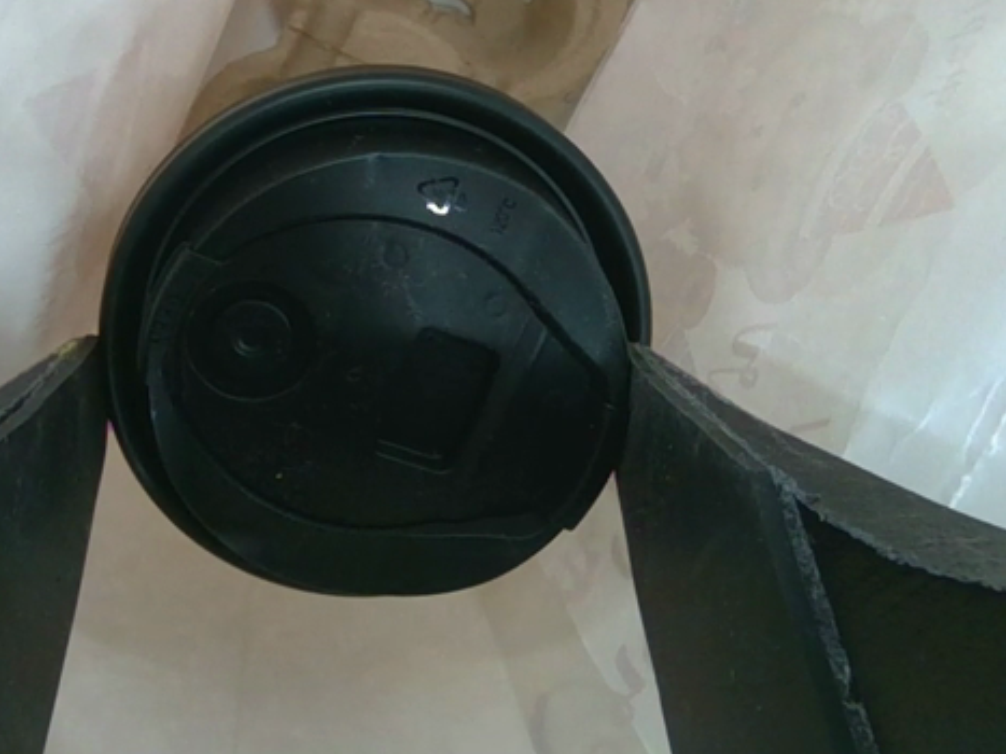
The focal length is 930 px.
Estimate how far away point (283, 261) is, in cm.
12.9
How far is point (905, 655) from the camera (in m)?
0.068
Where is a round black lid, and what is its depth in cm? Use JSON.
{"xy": [378, 304], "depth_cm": 13.1}
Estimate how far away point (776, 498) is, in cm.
8.9
